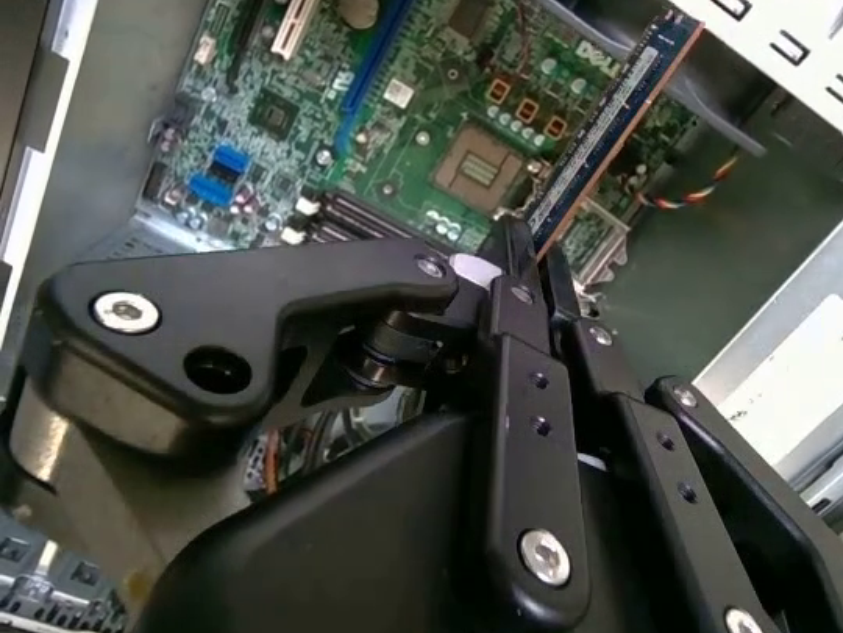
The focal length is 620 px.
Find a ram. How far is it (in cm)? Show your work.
Pixel: (617, 122)
Opposite edges: (534, 238), (683, 15)
Size in the image = √((683 - 534)² + (238 - 15)²) = 268 px
Real size ≈ 5.8 cm
Depth = focal length · real size / size in the image = 620 · 5.8 / 268 = 13.4 cm
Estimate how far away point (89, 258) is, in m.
0.327
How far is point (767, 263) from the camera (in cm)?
23.8
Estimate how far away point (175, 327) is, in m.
0.068
